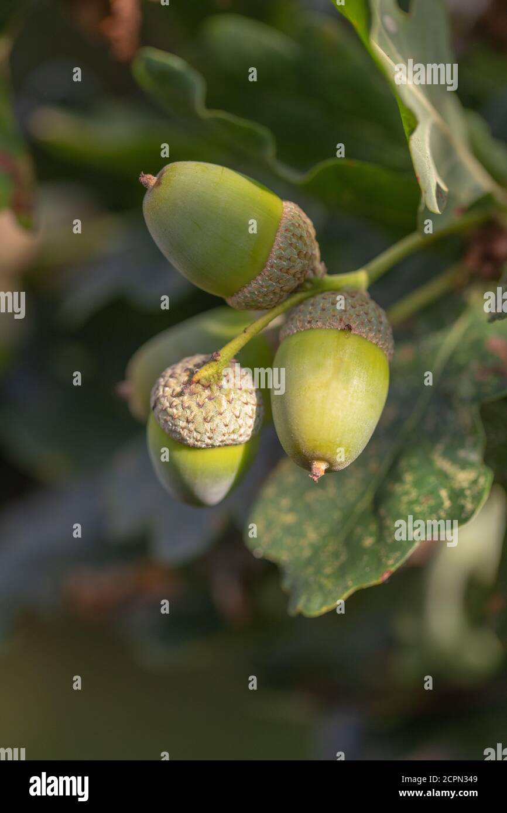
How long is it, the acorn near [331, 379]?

Best guess, 2.6 centimeters.

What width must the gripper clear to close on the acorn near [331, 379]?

That'd be about 1.6 centimeters.

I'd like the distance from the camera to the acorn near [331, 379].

16.3 centimeters, roughly.

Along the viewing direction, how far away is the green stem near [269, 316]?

Roughly 16.7 centimeters.

